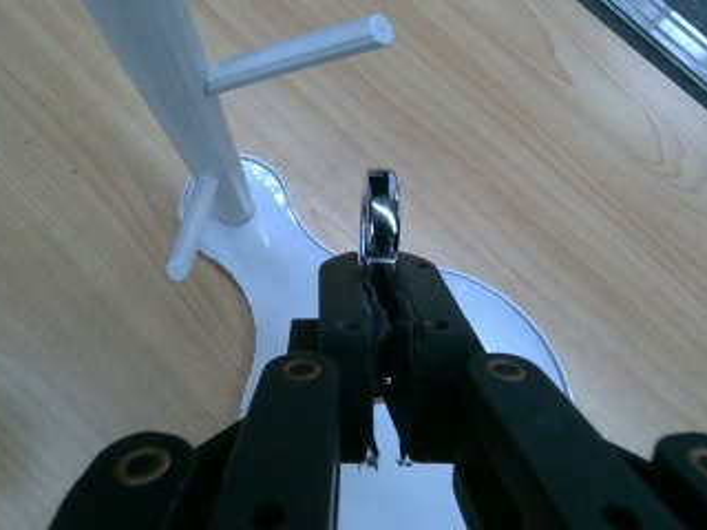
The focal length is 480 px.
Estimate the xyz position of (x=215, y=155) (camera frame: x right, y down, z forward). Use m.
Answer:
(-0.048, -0.038, 0.163)

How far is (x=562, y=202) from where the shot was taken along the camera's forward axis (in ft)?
0.91

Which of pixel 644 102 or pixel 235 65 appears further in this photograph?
pixel 644 102

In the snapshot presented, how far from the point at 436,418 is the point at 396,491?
17.5cm

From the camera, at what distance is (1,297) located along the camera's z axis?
0.798 ft

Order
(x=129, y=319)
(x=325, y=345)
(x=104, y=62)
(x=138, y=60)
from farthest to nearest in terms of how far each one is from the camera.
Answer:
(x=104, y=62)
(x=129, y=319)
(x=138, y=60)
(x=325, y=345)

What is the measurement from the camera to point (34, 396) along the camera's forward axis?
0.778 feet

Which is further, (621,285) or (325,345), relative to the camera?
(621,285)

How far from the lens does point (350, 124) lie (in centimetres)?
27.4

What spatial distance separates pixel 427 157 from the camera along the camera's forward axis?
0.28m

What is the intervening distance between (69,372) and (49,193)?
0.320 feet

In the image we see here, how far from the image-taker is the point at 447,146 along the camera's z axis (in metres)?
0.28

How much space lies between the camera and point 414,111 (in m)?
0.28

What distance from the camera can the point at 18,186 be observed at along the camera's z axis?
0.829 ft

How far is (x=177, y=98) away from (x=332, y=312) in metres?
0.08

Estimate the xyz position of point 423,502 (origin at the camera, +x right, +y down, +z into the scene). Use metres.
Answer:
(0.033, 0.115, 0.233)

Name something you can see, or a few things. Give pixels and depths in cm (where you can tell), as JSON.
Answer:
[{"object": "pole", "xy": [173, 89], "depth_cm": 12.0}, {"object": "shiny metal ring", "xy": [378, 217]}]

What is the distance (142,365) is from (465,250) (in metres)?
0.18
